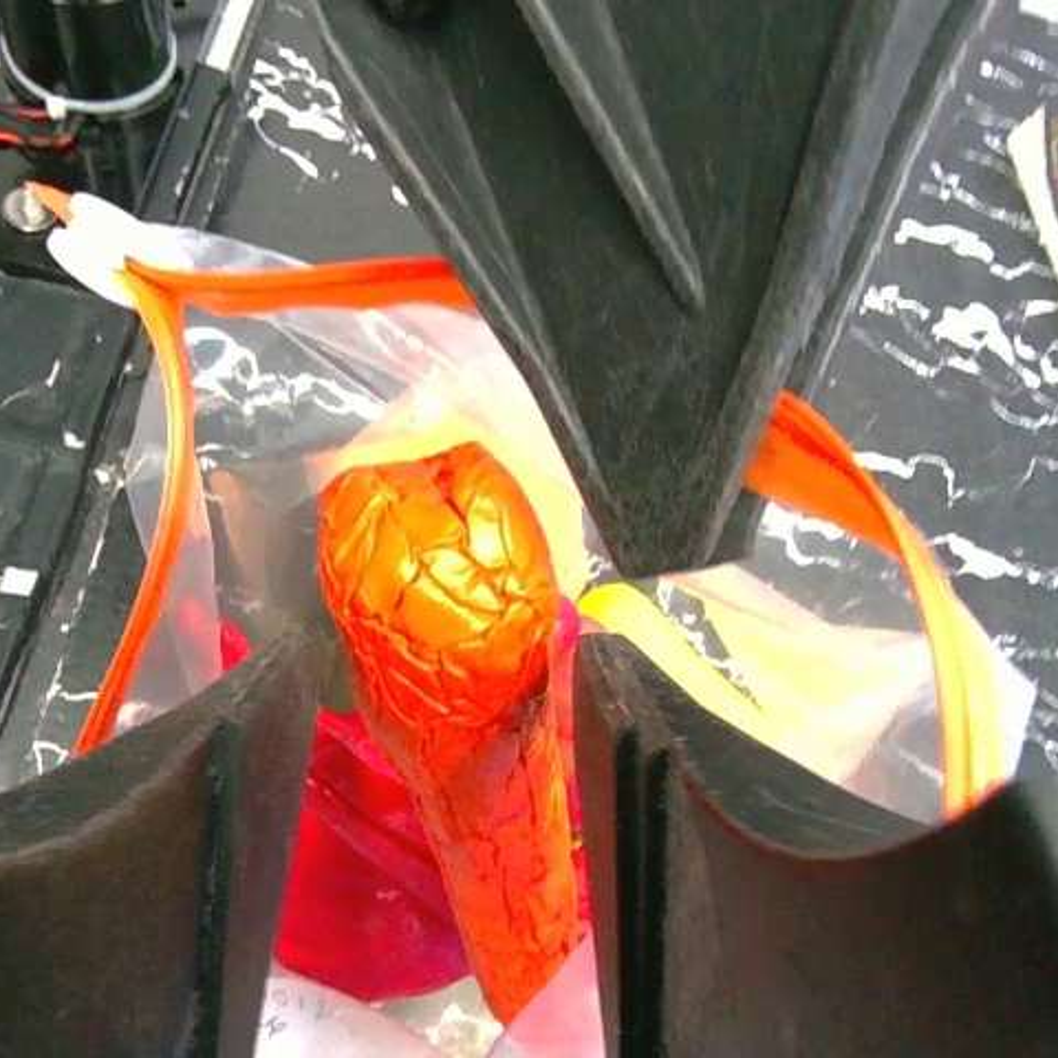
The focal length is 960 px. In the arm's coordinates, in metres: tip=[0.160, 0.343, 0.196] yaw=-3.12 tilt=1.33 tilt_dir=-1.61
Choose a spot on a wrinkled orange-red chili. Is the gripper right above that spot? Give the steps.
Wrinkled orange-red chili: pixel (437, 585)
Going straight down, the gripper lands at: (442, 648)
Error right in the image ≈ -0.006 m
Error up in the image ≈ -0.001 m
Image right, in the arm's axes = (cos(yaw), sin(yaw)) = (cos(-3.12), sin(-3.12)) = (-1.000, -0.022)
Image up, in the arm's axes = (-sin(yaw), cos(yaw)) = (0.022, -1.000)
Move = error right × image right + error up × image up = -0.006 × (-1.000, -0.022) + (-0.001) × (0.022, -1.000) = (0.006, 0.001) m
New position = tip + move = (0.160, 0.343) + (0.006, 0.001) = (0.166, 0.344) m
Distance to move = √(0.006² + 0.001²) = 0.006 m
Lined up (within 0.02 m)? 0.006 < 0.02, so yes
